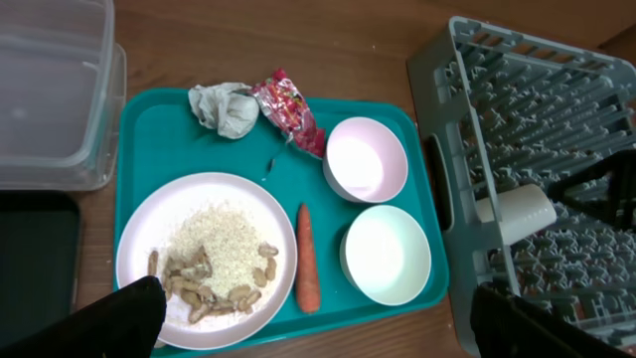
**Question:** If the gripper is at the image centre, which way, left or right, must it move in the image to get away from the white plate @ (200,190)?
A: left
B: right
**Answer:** B: right

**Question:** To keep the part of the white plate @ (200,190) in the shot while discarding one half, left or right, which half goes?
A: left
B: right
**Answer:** B: right

